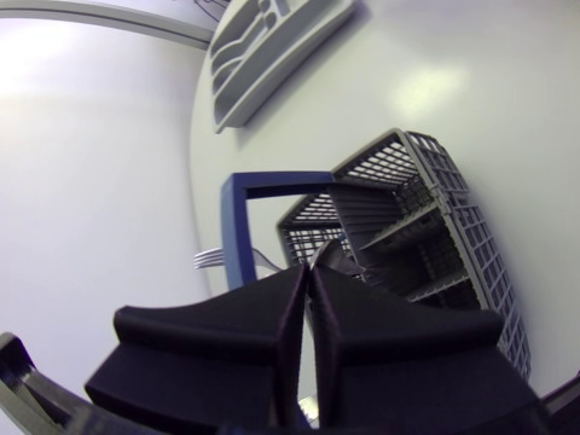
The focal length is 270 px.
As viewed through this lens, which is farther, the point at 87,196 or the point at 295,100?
the point at 87,196

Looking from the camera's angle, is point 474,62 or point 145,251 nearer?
point 474,62

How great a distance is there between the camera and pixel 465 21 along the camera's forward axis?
20.0 centimetres

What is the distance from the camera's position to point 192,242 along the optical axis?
28.14 inches

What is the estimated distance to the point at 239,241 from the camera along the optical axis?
0.138 m

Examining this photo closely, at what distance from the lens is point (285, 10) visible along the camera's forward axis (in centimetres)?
39.8

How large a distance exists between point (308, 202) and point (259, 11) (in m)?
0.536

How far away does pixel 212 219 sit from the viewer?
0.645 m

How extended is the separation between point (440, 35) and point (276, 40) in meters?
0.290

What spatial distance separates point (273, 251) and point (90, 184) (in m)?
0.531

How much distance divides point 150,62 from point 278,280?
3.761ft

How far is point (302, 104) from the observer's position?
1.329ft

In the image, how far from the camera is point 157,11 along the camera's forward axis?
0.915m

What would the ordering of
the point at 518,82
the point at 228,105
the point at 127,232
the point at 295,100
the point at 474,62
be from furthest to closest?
the point at 127,232 → the point at 228,105 → the point at 295,100 → the point at 474,62 → the point at 518,82

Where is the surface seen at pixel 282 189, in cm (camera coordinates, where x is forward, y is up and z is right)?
(18.8, 2.0, -0.5)

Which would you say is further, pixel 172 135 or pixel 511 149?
pixel 172 135

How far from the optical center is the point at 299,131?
16.20 inches

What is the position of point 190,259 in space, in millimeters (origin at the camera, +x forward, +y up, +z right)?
(689, -113, -264)

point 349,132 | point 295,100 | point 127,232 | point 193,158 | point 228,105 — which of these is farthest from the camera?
point 193,158

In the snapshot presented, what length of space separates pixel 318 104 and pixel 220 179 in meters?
0.318

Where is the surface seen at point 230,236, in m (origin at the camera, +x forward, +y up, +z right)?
(0.142, -0.010, -0.032)

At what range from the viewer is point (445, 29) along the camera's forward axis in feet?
0.730

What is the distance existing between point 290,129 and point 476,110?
0.937 feet
